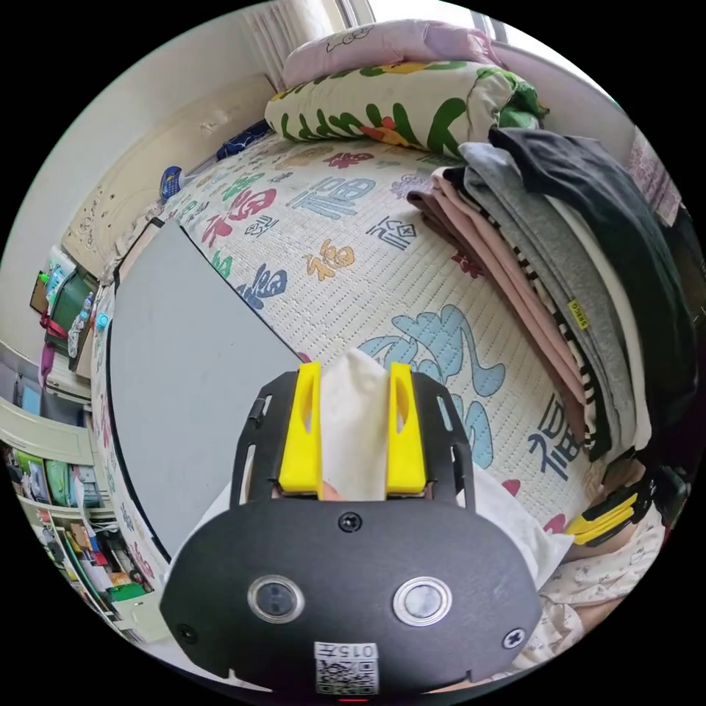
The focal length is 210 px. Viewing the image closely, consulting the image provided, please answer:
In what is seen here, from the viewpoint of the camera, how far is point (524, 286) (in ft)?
1.109

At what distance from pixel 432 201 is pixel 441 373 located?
0.464m

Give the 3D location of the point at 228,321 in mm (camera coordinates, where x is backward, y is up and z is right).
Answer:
(-486, 102, -342)

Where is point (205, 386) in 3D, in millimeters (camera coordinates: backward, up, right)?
(-424, -65, -368)

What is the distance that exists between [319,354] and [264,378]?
12.9 centimetres

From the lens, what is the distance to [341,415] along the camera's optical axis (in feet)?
1.197

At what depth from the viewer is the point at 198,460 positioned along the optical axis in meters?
0.375

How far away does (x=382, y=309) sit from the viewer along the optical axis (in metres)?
0.451

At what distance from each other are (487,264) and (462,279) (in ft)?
0.239

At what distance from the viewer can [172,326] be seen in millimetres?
538

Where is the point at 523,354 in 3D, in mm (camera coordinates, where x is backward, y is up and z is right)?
(-372, 13, 378)

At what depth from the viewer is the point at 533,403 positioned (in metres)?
0.341

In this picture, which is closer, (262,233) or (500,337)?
(500,337)

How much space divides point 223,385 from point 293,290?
0.958ft

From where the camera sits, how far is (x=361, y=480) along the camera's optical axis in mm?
321

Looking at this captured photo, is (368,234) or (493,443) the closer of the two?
(493,443)

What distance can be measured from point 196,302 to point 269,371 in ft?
1.429

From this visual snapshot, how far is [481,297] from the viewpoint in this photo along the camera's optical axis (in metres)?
0.423

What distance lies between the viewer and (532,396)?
34.6cm

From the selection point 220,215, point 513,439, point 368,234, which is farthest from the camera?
point 220,215

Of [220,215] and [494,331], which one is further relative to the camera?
[220,215]

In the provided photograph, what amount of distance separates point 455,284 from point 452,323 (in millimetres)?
108

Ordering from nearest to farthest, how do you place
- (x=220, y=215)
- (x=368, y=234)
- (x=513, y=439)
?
(x=513, y=439), (x=368, y=234), (x=220, y=215)
